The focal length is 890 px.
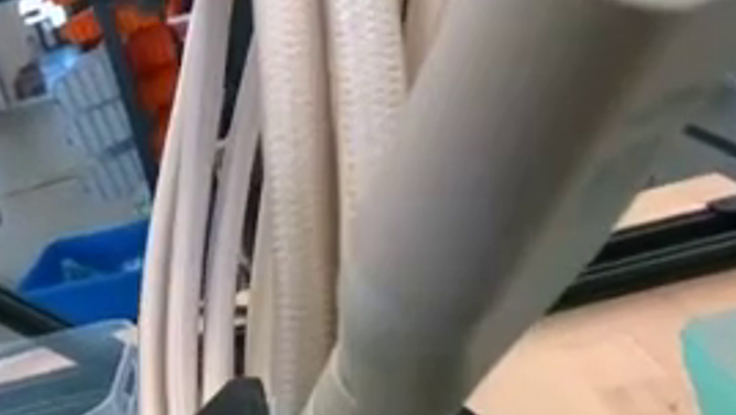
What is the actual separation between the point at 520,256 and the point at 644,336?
60.0 cm

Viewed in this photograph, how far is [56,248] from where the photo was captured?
2514 mm

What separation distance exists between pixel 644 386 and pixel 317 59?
0.54 meters

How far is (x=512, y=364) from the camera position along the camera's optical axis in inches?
24.65

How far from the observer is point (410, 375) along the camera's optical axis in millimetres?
66

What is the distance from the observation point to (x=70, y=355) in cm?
63.6

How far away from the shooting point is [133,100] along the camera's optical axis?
8.372 feet

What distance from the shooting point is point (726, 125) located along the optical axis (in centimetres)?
348.5

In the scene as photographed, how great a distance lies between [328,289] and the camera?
81 mm

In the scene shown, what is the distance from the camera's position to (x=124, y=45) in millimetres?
2513

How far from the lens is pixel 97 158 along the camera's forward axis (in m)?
2.68

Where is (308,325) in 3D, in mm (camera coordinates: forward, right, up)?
(81, -6, -11)

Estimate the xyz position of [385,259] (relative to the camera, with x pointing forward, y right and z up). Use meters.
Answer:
(0.061, 0.001, -0.004)

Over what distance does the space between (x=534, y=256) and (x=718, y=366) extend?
1.448 feet

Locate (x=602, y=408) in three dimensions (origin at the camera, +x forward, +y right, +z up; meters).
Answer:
(0.559, 0.140, -0.123)
